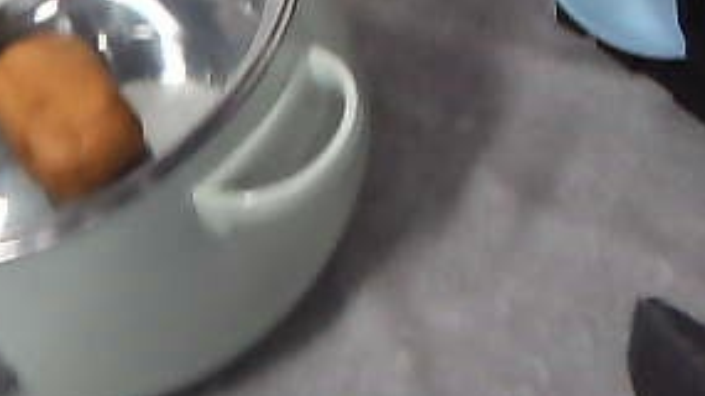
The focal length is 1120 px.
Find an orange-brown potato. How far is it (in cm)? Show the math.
Position in the image: (58, 110)
Edges: (8, 145), (111, 81)
Size in pixels = sqrt((111 - 8)^2 + (145 - 81)^2) = 121 px
Physical size ≈ 5.1 cm
Depth = focal length * physical size / size in pixels = 1120 * 5.1 / 121 = 47.2 cm
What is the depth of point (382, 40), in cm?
55.9
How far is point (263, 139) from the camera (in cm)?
39.0
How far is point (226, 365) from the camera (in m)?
0.47
